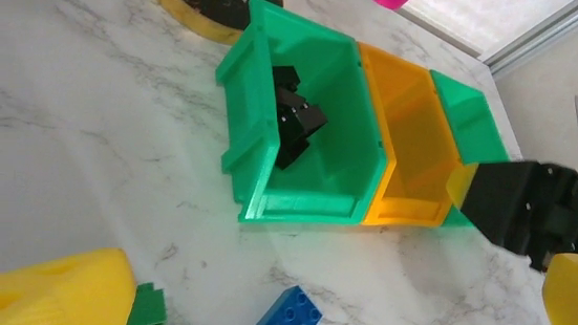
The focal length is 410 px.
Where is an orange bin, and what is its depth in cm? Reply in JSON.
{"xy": [413, 183], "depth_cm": 47.5}
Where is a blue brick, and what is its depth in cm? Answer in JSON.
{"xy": [290, 320], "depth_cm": 29.5}
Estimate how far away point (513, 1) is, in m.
0.756
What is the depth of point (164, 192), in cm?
30.3
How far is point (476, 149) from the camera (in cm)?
55.2
